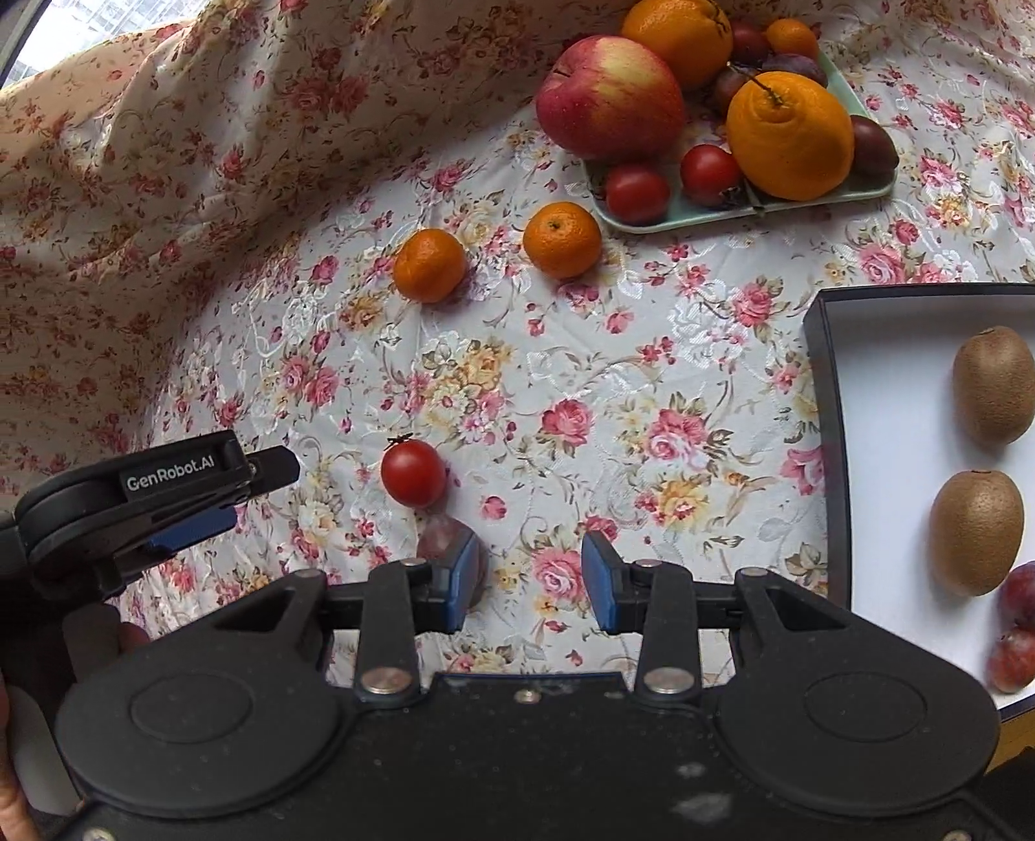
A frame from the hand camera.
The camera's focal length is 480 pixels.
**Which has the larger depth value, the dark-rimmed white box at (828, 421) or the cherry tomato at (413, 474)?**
the cherry tomato

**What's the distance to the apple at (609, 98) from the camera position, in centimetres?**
18.4 centimetres

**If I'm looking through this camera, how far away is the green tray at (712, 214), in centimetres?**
21.9 centimetres

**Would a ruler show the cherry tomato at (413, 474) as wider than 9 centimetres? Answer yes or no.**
no

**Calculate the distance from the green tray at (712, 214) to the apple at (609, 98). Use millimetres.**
80 millimetres

